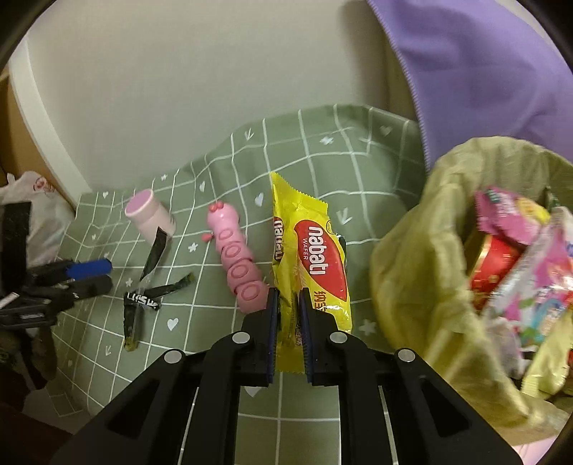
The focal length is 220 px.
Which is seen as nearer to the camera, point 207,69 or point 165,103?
point 207,69

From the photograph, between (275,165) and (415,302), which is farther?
(275,165)

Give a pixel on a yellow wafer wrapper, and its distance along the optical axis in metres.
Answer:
(315, 265), 0.127 metres

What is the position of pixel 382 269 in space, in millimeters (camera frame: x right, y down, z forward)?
(66, 20, 144)

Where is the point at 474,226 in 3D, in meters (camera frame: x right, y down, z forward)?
(0.126, -0.009, 0.110)

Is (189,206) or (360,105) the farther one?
(189,206)

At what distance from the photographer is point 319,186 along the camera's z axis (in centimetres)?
21.1

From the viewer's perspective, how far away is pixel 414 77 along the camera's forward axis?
0.506 ft

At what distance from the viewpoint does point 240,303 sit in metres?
0.195

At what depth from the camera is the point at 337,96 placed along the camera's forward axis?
246mm

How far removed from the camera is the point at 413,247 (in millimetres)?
109

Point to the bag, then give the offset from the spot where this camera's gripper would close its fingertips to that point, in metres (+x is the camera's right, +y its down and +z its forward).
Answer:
(423,258), offset (0.069, -0.027, -0.030)

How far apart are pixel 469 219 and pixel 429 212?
0.051 meters

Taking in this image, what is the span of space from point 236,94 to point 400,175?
242mm

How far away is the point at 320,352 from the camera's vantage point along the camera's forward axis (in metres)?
0.077

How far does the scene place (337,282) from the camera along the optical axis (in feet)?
0.399

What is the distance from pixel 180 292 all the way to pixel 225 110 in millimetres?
249

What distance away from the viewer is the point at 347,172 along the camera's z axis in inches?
8.09

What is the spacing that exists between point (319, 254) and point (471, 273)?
0.305 ft
